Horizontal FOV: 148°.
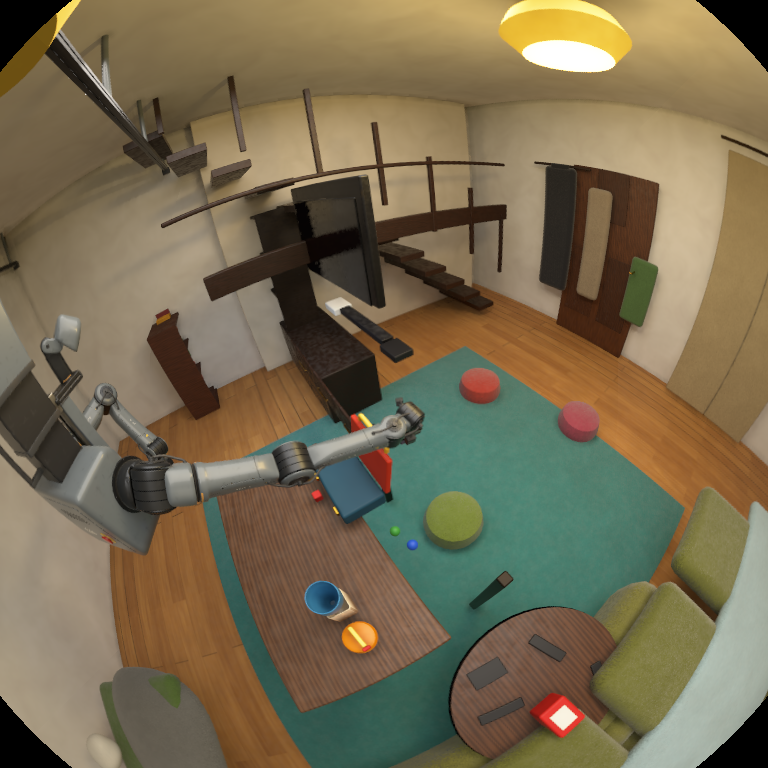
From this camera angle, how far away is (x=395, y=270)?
11.362 ft

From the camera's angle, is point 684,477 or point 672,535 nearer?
point 672,535

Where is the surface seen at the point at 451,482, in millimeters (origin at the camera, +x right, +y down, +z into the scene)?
(463, 676, 1935)

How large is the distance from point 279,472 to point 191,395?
260.3 centimetres

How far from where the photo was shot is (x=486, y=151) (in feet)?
9.654

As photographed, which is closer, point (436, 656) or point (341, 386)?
point (436, 656)

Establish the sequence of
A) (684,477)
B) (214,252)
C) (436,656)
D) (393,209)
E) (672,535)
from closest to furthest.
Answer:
(436,656), (672,535), (684,477), (214,252), (393,209)

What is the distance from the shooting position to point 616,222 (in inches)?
79.08

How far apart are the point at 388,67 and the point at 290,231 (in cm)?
168.6

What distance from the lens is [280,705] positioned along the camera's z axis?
863 millimetres

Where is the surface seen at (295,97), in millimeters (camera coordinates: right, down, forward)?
(-820, -2656, 1764)

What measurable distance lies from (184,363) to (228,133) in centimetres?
219.6

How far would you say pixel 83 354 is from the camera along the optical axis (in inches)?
77.58

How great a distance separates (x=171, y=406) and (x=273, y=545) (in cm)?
284.8

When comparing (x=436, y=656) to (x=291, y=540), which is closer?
(x=291, y=540)

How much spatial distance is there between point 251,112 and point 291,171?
0.753 meters

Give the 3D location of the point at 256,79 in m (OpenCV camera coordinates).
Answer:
(-0.888, -2.122, 1.151)

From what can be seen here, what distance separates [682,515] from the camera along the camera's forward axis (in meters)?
1.271

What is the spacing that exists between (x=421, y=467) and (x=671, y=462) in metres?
2.209

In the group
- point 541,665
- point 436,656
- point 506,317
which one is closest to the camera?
point 541,665

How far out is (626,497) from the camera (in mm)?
1535

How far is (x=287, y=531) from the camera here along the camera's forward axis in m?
1.009

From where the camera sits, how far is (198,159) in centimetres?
142.3
